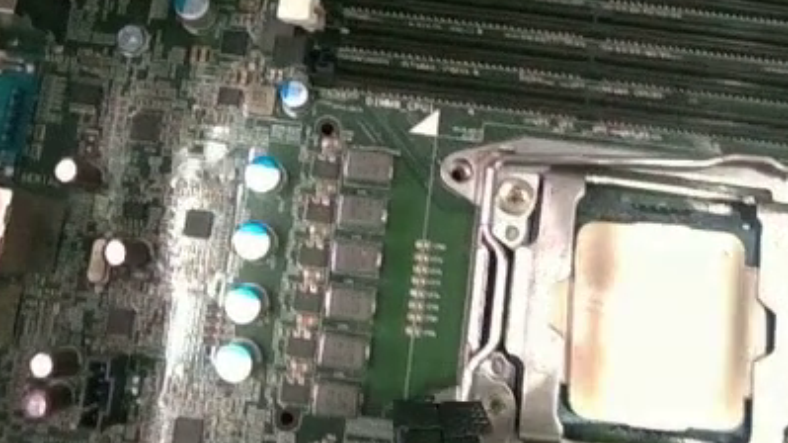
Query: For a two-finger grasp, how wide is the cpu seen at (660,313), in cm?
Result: 4.1 centimeters
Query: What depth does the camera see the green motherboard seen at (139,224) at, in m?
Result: 0.185 meters
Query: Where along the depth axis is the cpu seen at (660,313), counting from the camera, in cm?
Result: 17.4 centimeters
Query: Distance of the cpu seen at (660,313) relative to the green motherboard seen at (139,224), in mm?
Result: 122 millimeters
